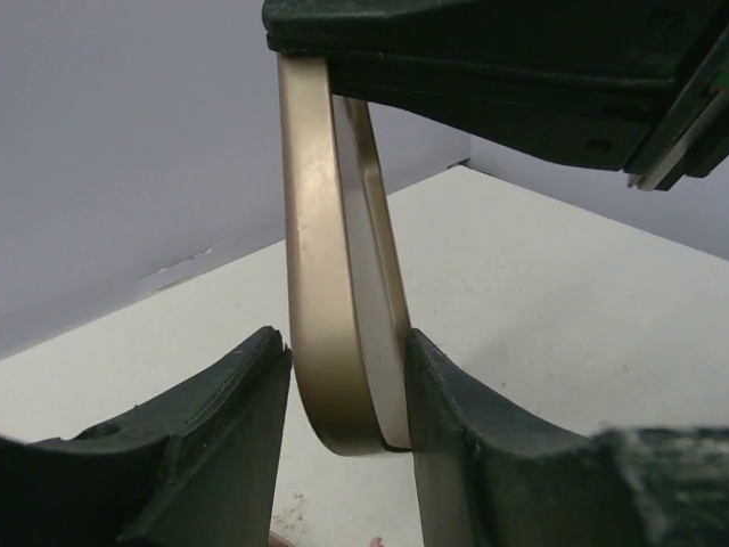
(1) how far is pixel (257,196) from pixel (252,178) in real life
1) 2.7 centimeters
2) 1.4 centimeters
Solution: 1)
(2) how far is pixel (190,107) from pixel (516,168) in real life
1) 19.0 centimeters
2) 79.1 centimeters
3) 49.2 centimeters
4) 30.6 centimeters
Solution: 3)
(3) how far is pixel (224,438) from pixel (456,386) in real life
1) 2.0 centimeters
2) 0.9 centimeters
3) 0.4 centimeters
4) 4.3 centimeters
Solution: 4)
